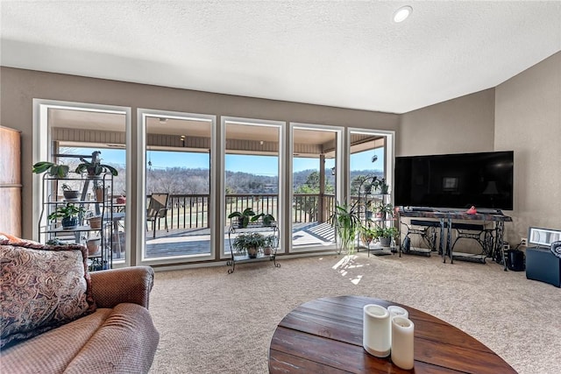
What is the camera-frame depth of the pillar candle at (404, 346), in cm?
100.7
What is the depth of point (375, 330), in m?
1.072
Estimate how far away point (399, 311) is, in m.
1.197
